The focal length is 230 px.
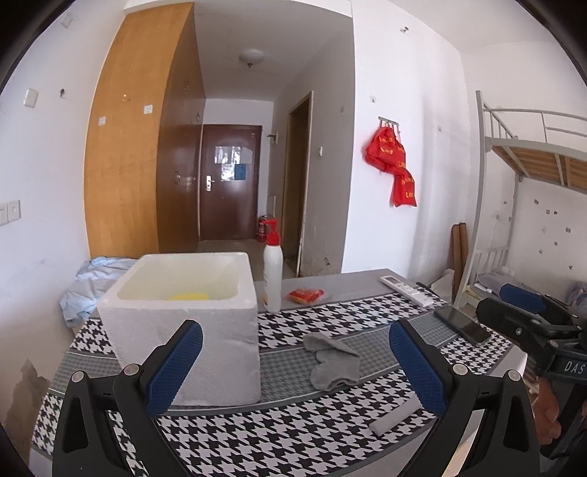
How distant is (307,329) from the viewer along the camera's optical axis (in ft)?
1.430

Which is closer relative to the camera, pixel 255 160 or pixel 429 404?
pixel 429 404

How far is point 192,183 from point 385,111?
2.525 metres

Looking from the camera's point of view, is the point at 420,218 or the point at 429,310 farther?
the point at 420,218

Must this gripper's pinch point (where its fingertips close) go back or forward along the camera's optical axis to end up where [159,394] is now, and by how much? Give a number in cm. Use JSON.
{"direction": "back", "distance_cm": 7.0}

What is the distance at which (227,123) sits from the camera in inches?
128.91

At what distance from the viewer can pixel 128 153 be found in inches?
40.20

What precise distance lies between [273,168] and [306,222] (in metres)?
1.643

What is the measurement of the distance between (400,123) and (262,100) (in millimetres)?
2935

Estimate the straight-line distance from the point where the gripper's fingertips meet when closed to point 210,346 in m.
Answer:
0.128

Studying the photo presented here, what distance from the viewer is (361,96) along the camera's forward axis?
1261 mm

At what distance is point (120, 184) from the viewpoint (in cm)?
106.5

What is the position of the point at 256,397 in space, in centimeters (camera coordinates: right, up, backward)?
(-5.0, -18.6, -25.1)

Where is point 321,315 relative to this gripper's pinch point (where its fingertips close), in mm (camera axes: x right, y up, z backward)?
(58, -98, -355)

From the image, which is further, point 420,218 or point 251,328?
point 420,218

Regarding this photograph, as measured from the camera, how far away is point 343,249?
160.6 centimetres

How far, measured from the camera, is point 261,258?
121.12 inches

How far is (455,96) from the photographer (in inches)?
58.95

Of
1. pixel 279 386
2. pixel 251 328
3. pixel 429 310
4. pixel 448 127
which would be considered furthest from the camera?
pixel 448 127

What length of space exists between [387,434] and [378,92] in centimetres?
187.6

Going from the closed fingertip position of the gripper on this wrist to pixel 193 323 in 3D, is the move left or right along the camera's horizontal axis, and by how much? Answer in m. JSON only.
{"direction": "left", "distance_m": 0.050}

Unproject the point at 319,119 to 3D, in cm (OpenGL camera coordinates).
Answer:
(22.3, 125.8, -181.6)

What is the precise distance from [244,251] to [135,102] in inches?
102.95

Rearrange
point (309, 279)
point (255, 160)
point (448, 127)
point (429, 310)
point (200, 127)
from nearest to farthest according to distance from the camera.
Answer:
point (429, 310) → point (309, 279) → point (448, 127) → point (200, 127) → point (255, 160)

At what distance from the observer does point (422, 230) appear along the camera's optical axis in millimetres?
1801

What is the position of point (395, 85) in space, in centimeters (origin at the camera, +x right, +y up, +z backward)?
(80.4, 136.5, -129.2)

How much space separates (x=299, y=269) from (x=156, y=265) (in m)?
2.189
